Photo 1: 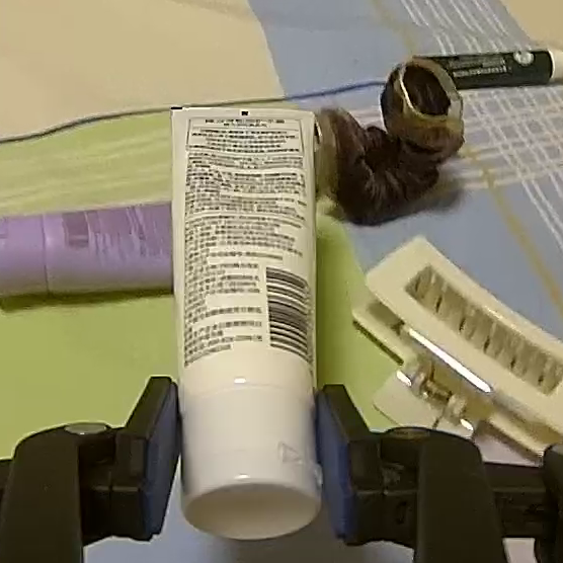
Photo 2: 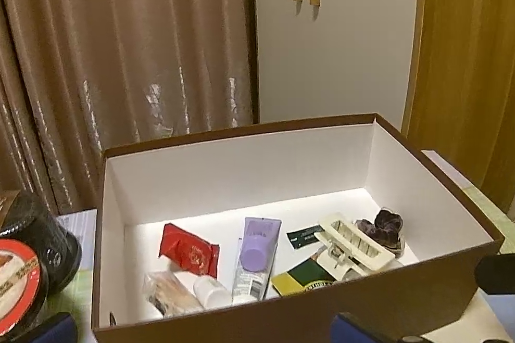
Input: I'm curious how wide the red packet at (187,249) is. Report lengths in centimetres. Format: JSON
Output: {"result_cm": 4.1}
